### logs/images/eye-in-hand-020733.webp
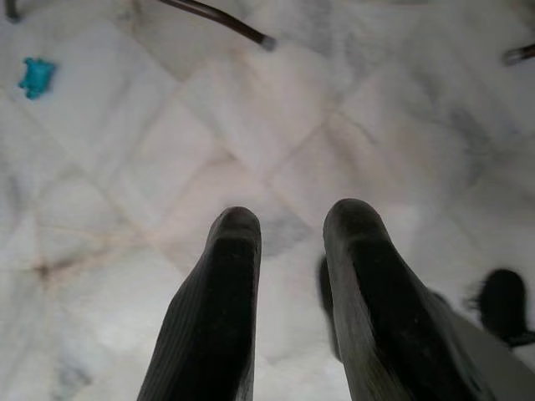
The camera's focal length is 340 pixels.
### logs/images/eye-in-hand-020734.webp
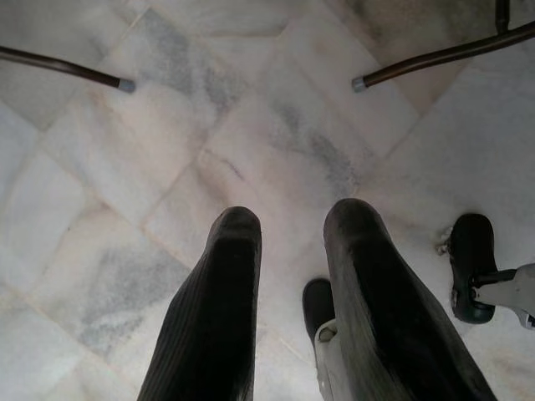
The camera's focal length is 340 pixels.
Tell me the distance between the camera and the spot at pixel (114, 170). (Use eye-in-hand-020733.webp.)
72.4 centimetres
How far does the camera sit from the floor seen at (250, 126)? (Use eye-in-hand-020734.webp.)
65.2 centimetres
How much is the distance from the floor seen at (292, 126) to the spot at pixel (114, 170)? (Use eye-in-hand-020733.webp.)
39.0 centimetres
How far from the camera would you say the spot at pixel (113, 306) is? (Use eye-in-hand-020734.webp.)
65.4 centimetres
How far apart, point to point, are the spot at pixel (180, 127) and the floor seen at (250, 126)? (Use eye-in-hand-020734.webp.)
13.9 centimetres
